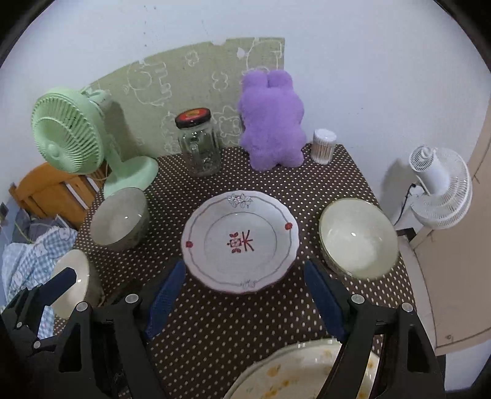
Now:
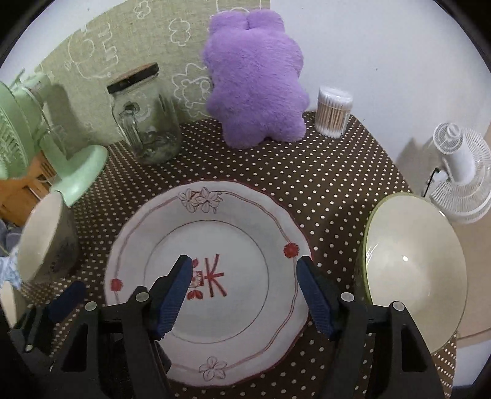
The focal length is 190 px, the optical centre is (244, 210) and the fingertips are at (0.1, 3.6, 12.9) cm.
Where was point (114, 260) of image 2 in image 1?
[188, 231]
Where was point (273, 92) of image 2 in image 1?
[283, 136]
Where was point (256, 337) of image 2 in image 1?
[270, 267]
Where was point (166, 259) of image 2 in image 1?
[219, 231]
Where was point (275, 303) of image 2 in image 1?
[280, 251]
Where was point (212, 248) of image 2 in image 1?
[246, 226]
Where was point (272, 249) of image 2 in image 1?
[278, 227]
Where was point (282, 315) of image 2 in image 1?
[283, 256]
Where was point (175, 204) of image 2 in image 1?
[224, 202]
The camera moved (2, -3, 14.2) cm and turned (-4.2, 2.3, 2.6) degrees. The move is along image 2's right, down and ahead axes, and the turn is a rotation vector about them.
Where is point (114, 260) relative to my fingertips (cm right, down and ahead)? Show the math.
Match in image 1: (188, 231)
Lens distortion: too large to triangulate
Depth by eye ≈ 13.7 cm
Right of the camera ≈ -11.6 cm
Down from the camera ≈ 4.5 cm
Offset = (right, down, depth) - fingertips = (-11.6, 4.5, 13.7) - (0.1, 3.6, 12.9) = (-11.7, 0.9, 0.8) cm
Would the fingertips close on that exact spot? no
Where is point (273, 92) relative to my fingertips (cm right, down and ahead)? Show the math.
Match in image 1: (283, 136)
Lens distortion: too large to triangulate
Depth by eye ≈ 19.1 cm
Right of the camera ≈ 3.4 cm
Down from the camera ≈ -14.0 cm
Offset = (right, down, depth) - fingertips = (3.4, -14.0, 19.1) - (0.1, 3.6, 12.9) = (3.3, -17.6, 6.2) cm
Would the fingertips close on that exact spot? no
